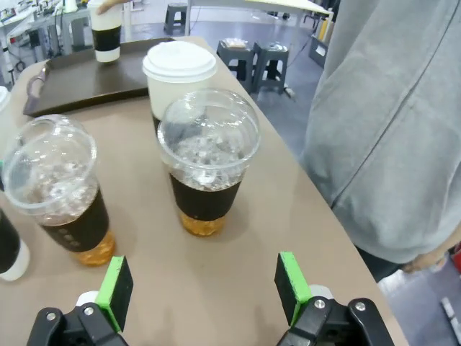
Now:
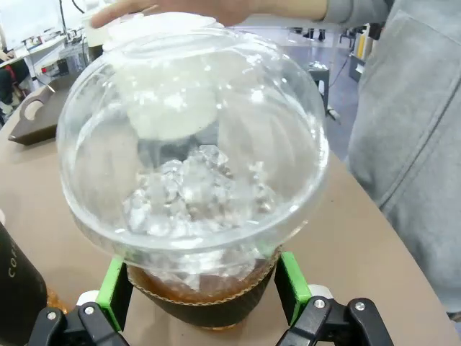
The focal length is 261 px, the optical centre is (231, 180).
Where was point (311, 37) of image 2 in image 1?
[275, 15]
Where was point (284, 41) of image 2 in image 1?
[248, 17]
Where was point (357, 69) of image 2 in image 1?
[317, 50]
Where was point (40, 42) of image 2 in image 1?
[14, 14]
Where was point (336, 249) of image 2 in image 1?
[274, 193]
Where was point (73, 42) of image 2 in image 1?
[45, 13]
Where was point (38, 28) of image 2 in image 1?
[12, 0]
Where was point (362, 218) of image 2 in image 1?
[293, 176]
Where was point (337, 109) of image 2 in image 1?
[293, 87]
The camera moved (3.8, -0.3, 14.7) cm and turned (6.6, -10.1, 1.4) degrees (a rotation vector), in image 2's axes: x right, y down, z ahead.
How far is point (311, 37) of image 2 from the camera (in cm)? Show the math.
Match in image 1: (275, 15)
Lens distortion: too large to triangulate
Estimated depth ~ 465.6 cm
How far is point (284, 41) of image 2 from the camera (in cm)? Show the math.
Match in image 1: (248, 17)
Lens distortion: too large to triangulate
Estimated depth ~ 422.6 cm
